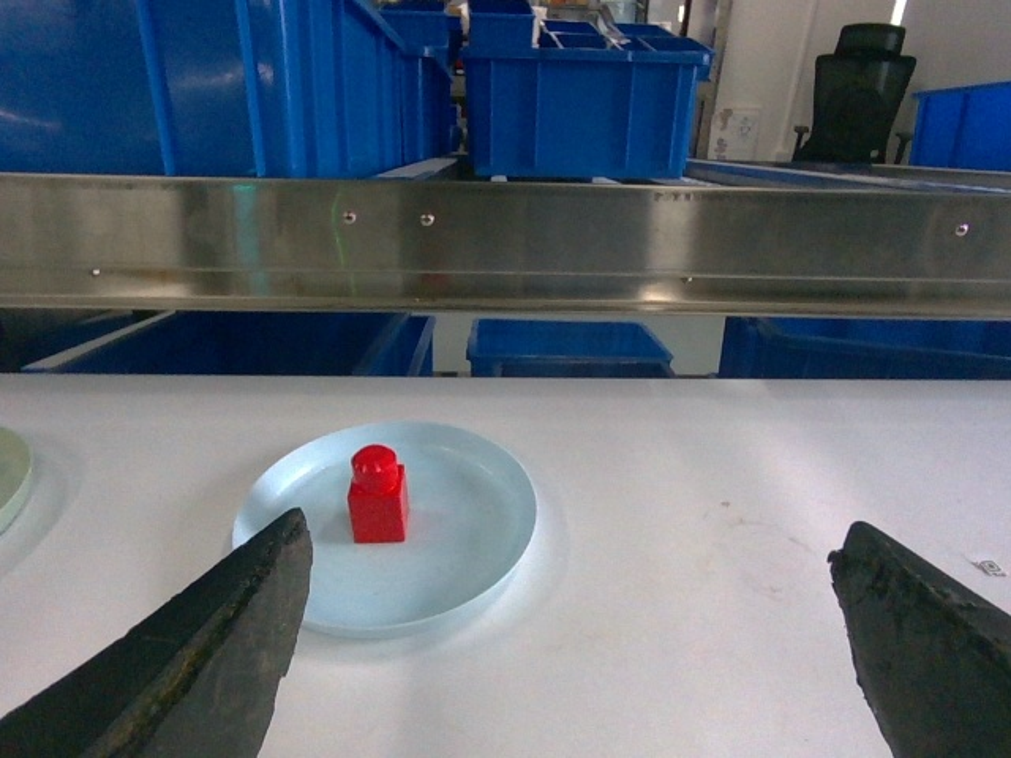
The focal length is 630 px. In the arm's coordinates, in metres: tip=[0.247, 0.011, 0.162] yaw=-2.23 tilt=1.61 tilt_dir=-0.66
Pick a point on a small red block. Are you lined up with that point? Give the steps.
Small red block: at (378, 496)
Where the gripper would land if lowered straight down: below the picture
Gap right in the picture ≈ -0.091 m
Gap up in the picture ≈ 0.212 m
Picture right, in the arm's axes = (cos(yaw), sin(yaw)) = (cos(-2.23), sin(-2.23)) = (-0.612, -0.790)
Picture up, in the arm's axes = (-sin(yaw), cos(yaw)) = (0.790, -0.612)
Move = gap right × picture right + gap up × picture up = -0.091 × (-0.612, -0.790) + 0.212 × (0.790, -0.612) = (0.223, -0.058) m
Goal = tip + move = (0.247, 0.011) + (0.223, -0.058) = (0.470, -0.047) m
Distance to move = √(0.223² + (-0.058)²) = 0.230 m
Lined up (within 0.02 m)? 0.230 ≥ 0.02, so no
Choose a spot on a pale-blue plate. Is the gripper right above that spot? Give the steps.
Pale-blue plate: at (476, 545)
Where the gripper would land if lowered straight down: below the picture
Gap right in the picture ≈ -0.035 m
Gap up in the picture ≈ 0.215 m
Picture right, in the arm's axes = (cos(yaw), sin(yaw)) = (cos(-2.23), sin(-2.23)) = (-0.612, -0.790)
Picture up, in the arm's axes = (-sin(yaw), cos(yaw)) = (0.790, -0.612)
Move = gap right × picture right + gap up × picture up = -0.035 × (-0.612, -0.790) + 0.215 × (0.790, -0.612) = (0.191, -0.104) m
Goal = tip + move = (0.247, 0.011) + (0.191, -0.104) = (0.438, -0.093) m
Distance to move = √(0.191² + (-0.104)²) = 0.217 m
Lined up (within 0.02 m)? 0.217 ≥ 0.02, so no
